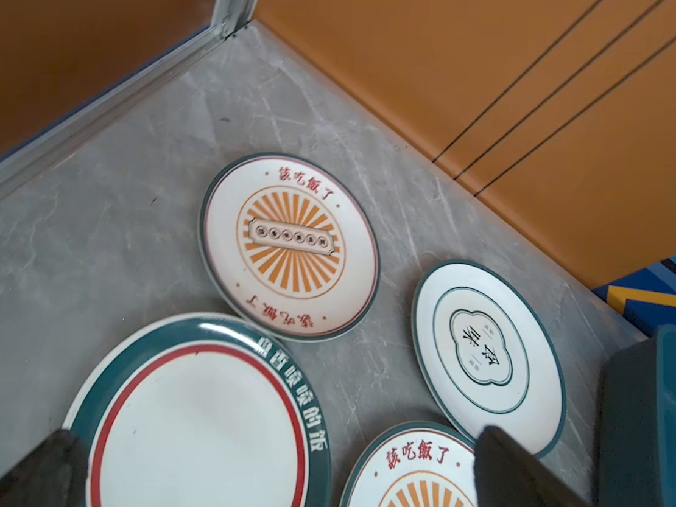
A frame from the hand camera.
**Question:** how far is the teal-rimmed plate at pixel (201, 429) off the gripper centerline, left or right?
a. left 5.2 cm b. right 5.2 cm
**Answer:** a. left 5.2 cm

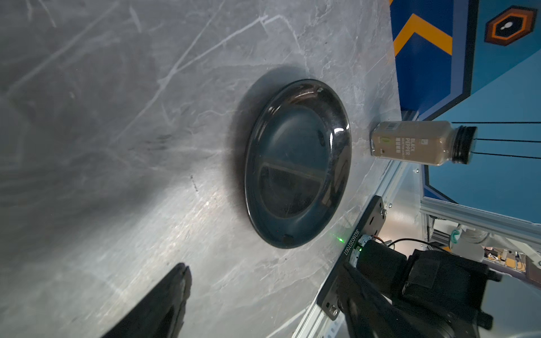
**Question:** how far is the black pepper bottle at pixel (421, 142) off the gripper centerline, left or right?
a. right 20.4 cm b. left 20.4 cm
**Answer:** a. right 20.4 cm

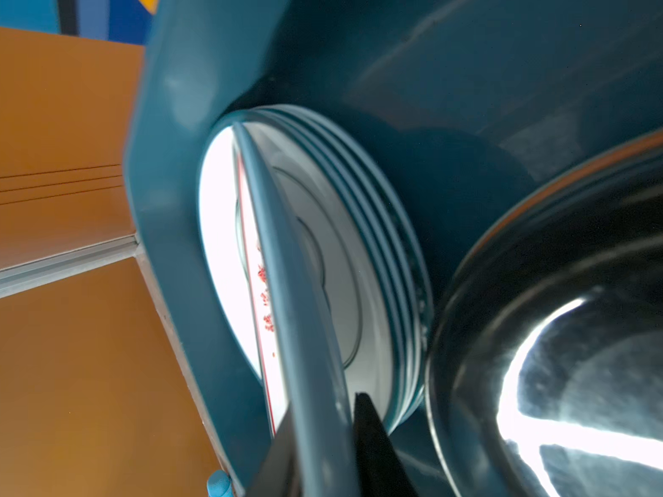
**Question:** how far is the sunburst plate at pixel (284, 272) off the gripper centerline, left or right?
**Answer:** left 1.1 cm

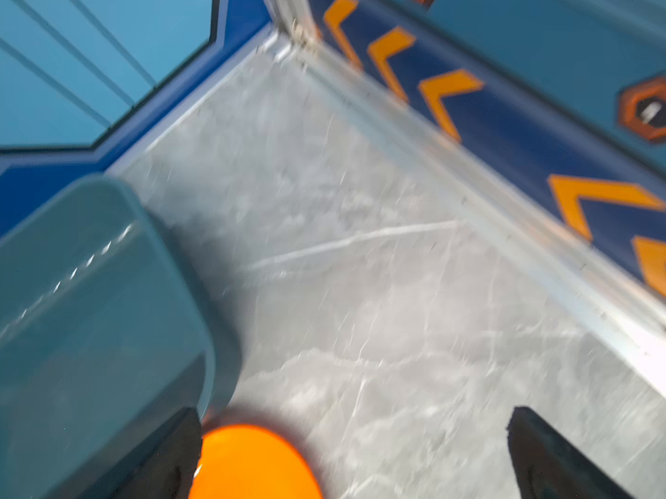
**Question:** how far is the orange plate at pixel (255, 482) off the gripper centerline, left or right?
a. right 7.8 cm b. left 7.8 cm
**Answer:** b. left 7.8 cm

